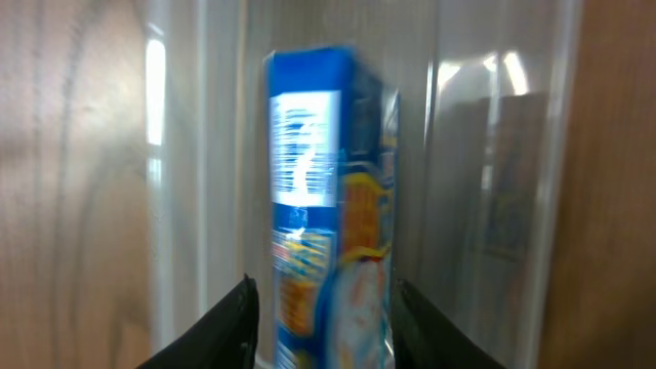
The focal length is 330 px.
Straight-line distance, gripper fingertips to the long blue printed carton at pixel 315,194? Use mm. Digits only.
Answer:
37
